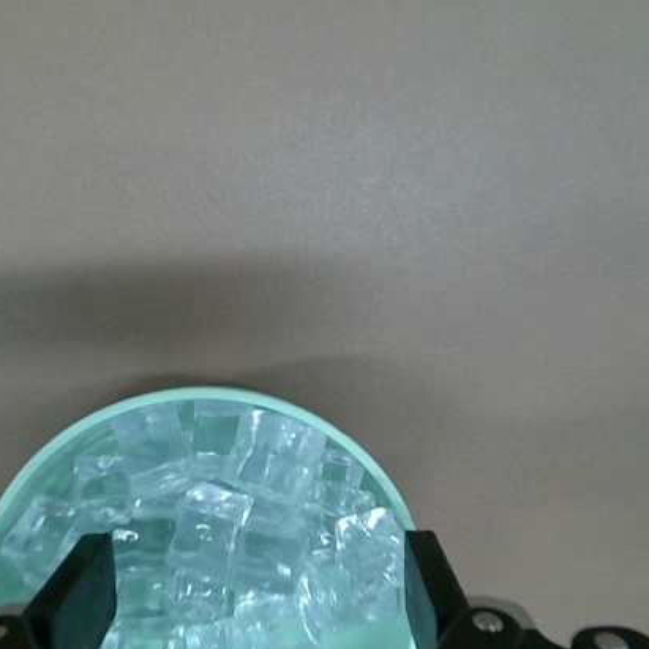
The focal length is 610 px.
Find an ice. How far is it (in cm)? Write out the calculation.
Location: (272, 463)
Edges: (236, 444), (316, 473)
Apparent size = sqrt((316 - 236)^2 + (473 - 444)^2) = 85 px
Real size: about 2.6 cm
Depth = focal length * real size / apparent size = 610 * 2.6 / 85 = 18.7 cm
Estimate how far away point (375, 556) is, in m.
0.192
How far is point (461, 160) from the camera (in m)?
0.219
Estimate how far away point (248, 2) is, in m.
0.207
